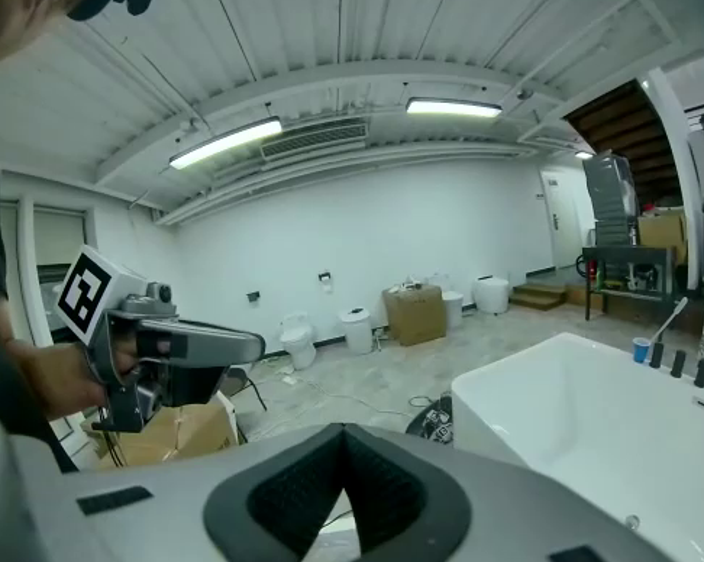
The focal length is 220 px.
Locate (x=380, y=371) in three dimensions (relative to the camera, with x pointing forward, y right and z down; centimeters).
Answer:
(211.8, 29.8, 92.7)

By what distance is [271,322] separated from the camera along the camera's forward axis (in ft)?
10.621

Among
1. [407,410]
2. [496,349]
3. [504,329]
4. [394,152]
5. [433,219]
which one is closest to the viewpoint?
[407,410]

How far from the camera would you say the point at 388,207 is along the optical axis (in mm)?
3312

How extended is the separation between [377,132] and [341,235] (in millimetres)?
1607

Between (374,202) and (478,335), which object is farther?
(374,202)

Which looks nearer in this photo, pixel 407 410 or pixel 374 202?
pixel 407 410

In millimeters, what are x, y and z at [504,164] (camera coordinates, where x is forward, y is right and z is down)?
(3462, 2802, -2239)

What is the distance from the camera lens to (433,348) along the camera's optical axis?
236.9 cm

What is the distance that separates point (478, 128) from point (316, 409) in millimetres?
4433

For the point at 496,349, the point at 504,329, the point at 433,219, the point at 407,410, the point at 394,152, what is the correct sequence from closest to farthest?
the point at 407,410 → the point at 496,349 → the point at 504,329 → the point at 394,152 → the point at 433,219

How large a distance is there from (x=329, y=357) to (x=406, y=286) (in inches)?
55.90

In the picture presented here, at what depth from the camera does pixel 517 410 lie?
504mm

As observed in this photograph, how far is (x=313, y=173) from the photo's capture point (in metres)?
3.146

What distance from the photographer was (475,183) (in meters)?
3.417

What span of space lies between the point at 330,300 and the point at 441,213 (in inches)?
87.61

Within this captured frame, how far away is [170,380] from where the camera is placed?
16.3cm

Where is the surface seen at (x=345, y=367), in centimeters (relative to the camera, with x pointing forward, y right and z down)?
(238.9, -7.2, 99.1)

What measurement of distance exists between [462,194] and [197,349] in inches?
160.98

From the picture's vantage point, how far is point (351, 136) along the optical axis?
2.516m

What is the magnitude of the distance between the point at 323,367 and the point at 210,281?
2275 mm

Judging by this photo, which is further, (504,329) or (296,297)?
(296,297)

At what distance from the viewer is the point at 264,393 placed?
208.4cm
